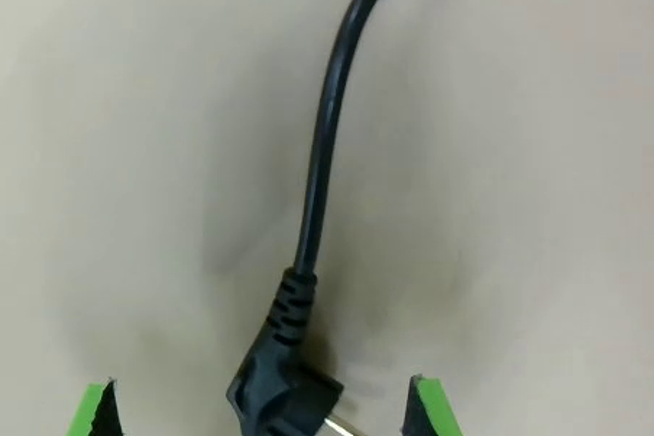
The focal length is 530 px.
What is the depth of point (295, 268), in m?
0.164
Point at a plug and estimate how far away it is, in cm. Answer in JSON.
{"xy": [282, 400], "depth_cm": 16.7}
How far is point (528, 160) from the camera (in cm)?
16.8
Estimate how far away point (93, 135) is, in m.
0.182
